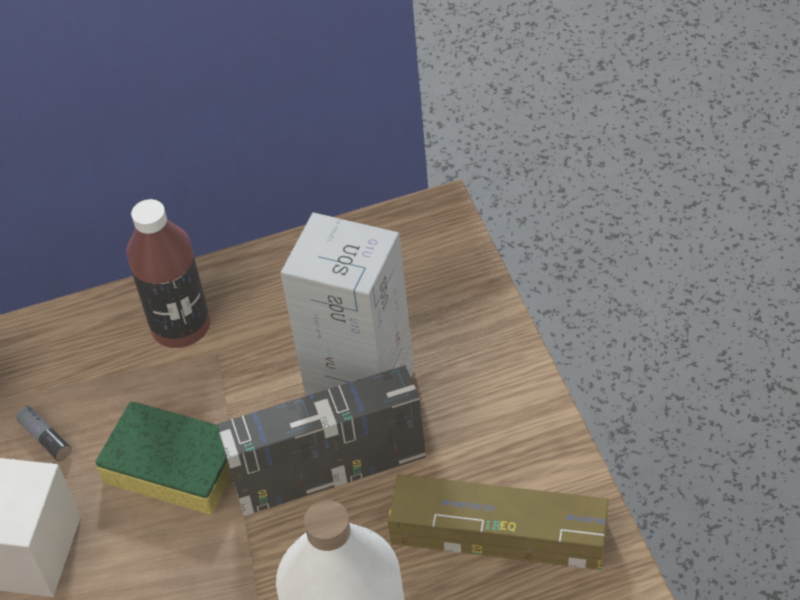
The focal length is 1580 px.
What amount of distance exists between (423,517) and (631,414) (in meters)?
1.081

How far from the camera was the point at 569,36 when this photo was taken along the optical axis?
2.938 m

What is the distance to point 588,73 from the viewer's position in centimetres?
287.2

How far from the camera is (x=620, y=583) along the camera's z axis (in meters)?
1.357

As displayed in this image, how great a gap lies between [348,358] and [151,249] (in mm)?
214

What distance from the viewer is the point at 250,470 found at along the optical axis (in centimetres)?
137.5

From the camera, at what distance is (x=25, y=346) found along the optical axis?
157.0cm

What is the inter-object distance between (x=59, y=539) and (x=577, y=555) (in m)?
0.452

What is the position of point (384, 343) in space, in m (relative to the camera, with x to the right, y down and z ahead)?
(-0.014, 0.038, 1.398)

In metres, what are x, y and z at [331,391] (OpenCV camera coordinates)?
(-0.060, 0.080, 1.387)

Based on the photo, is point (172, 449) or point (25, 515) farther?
point (172, 449)

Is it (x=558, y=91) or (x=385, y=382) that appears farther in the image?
(x=558, y=91)

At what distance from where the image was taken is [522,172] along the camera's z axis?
272.8cm

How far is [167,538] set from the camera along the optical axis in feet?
4.645

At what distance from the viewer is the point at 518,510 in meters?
1.363

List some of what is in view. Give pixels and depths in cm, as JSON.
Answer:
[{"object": "box", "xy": [499, 521], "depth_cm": 135.7}]

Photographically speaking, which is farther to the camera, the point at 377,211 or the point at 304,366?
the point at 377,211

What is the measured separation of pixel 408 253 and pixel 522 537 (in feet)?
1.232
